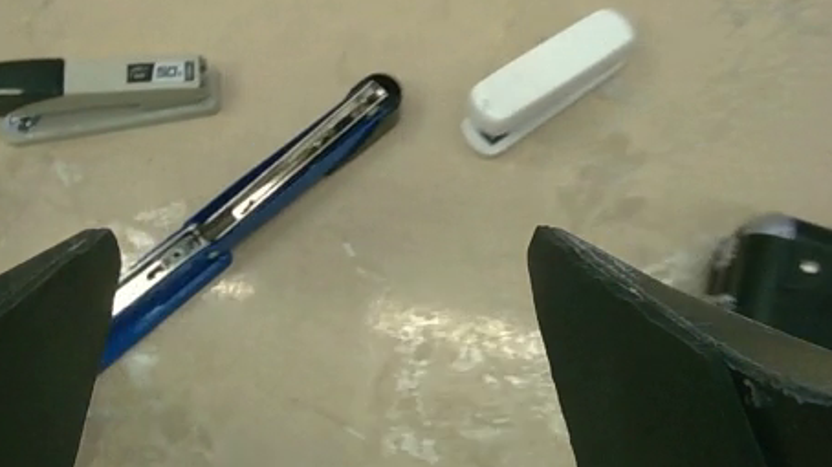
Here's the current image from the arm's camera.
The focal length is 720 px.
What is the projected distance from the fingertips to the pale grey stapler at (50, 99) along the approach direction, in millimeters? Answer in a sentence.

Counting only the direction the gripper points, the pale grey stapler at (50, 99) is ahead of the jaw tips by 218 millimeters.

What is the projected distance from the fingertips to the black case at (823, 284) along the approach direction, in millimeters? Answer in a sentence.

Counting only the direction the gripper points, the black case at (823, 284) is ahead of the jaw tips by 75 millimeters.

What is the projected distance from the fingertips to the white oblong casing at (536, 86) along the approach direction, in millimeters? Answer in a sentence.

Counting only the direction the gripper points, the white oblong casing at (536, 86) is ahead of the jaw tips by 191 millimeters.

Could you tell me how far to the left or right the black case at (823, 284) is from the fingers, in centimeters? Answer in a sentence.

The arm's lateral step to align the jaws with the black case at (823, 284) is 21.8 centimeters right.

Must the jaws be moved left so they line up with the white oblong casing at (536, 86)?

no

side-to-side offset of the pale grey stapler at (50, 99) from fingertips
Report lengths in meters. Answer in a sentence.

For the fingers to line up with the pale grey stapler at (50, 99), the hand should shift 0.164 meters left.

